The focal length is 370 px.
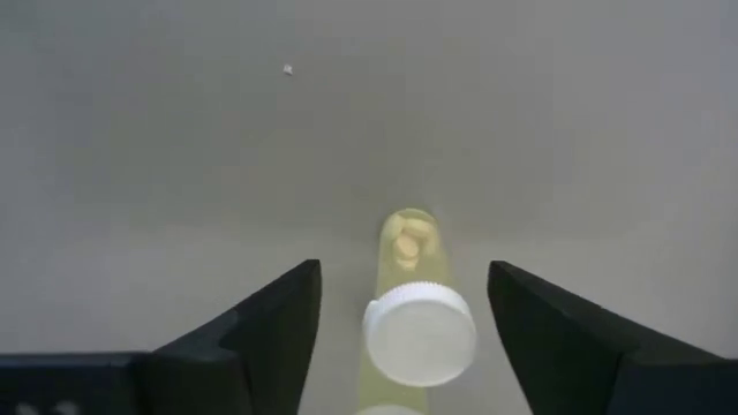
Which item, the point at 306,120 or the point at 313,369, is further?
the point at 313,369

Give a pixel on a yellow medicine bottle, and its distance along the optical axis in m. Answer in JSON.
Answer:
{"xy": [412, 302], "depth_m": 0.084}

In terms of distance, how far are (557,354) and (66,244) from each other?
7.79 inches

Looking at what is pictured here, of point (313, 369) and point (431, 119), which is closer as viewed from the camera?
point (431, 119)

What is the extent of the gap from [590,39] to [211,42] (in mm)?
117

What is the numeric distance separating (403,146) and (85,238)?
0.14 metres

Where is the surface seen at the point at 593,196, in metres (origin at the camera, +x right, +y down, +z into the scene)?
(0.075, -0.005, 0.126)

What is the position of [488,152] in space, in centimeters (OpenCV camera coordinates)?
(3.9, -1.9, 12.5)

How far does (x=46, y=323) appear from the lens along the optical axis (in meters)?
0.19

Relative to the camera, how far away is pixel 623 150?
11.8cm

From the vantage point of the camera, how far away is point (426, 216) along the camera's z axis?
5.35 inches

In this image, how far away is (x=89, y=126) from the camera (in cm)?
14.0

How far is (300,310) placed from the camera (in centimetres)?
8.4

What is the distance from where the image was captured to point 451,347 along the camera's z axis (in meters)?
0.09

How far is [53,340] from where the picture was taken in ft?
0.63

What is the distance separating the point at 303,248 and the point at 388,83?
71 millimetres

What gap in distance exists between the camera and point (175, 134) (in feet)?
0.45
